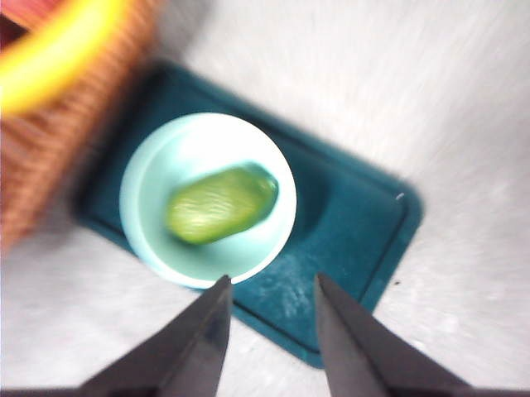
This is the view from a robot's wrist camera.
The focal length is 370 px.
**what's the in-plane offset to the teal bowl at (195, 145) from the tool tip's line
(in m) Use a full sentence.**
The end effector points straight at the teal bowl after shifting 0.059 m to the left and 0.006 m up.

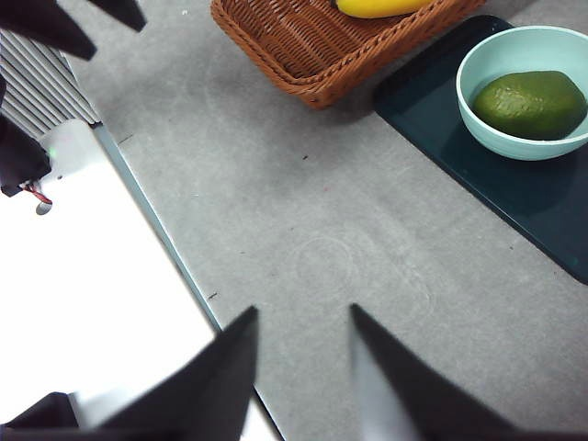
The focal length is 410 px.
**what's the in-plane offset to the basket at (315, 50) from the tool tip's line
(in m) Use a full sentence.**
The end effector points straight at the basket after shifting 0.016 m to the right and 0.079 m up.

